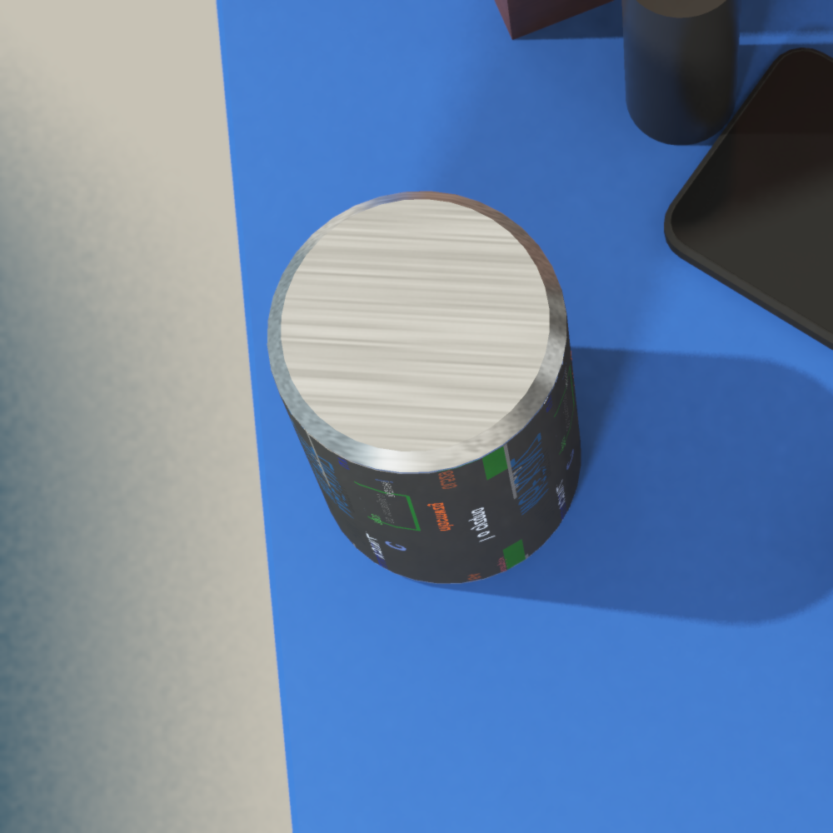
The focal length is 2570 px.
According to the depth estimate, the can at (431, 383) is 62.1 centimeters from the camera.
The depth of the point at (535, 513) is 68.5 centimeters.
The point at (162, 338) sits 140.6 centimeters from the camera.
